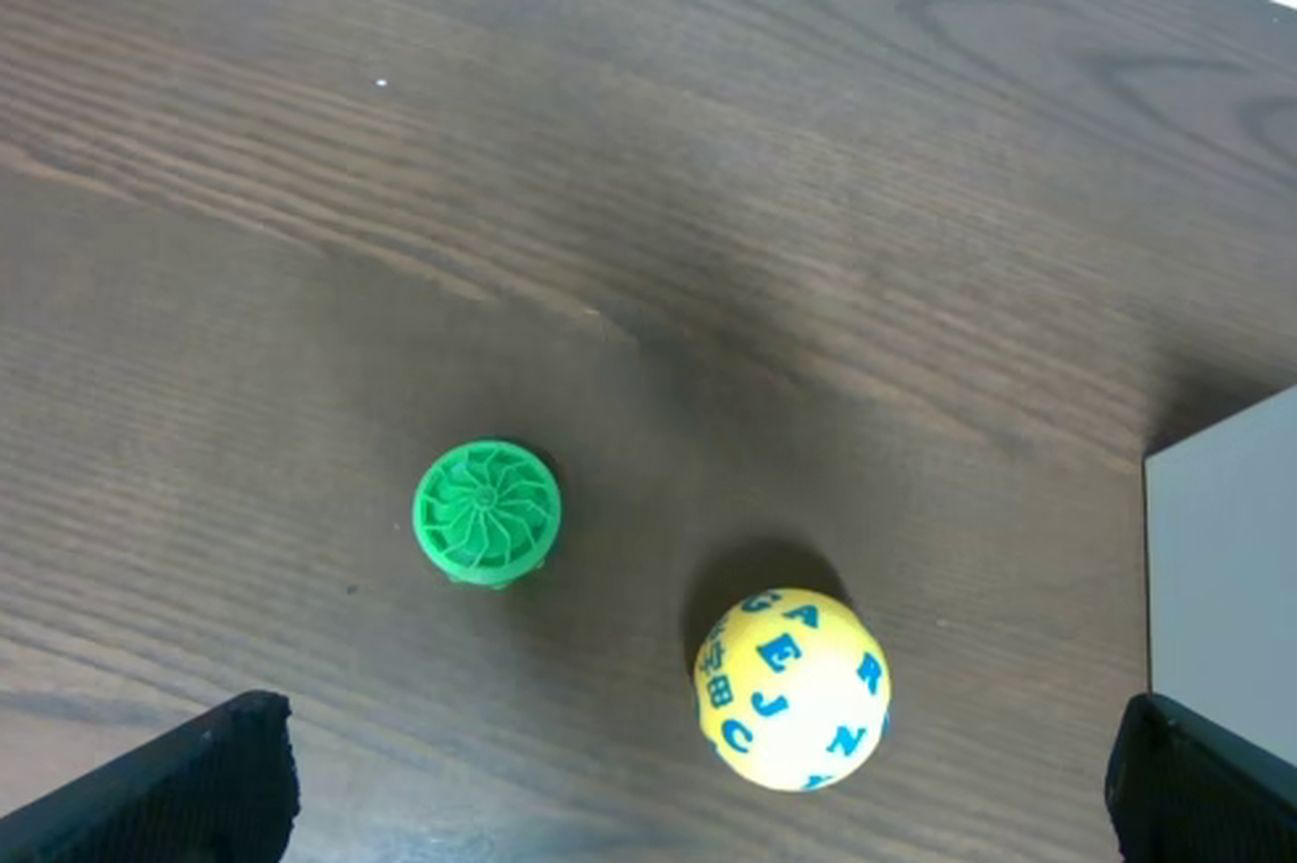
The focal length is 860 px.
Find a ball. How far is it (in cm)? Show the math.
Pixel: (793, 669)
Edge pixels: (722, 619), (865, 762)
Span in pixels = √((865 − 722)² + (762 − 619)²) = 202 px
True span ≈ 6.3 cm
Depth = focal length × true span ÷ span in pixels = 860 × 6.3 ÷ 202 = 26.8 cm
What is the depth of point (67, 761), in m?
0.277
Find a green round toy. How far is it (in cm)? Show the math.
Pixel: (488, 493)
Edge pixels: (414, 514), (559, 514)
Span in pixels = 559 − 414 = 145 px
True span ≈ 5.1 cm
Depth = focal length × true span ÷ span in pixels = 860 × 5.1 ÷ 145 = 30.2 cm
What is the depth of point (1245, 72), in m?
0.492
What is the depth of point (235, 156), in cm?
36.5
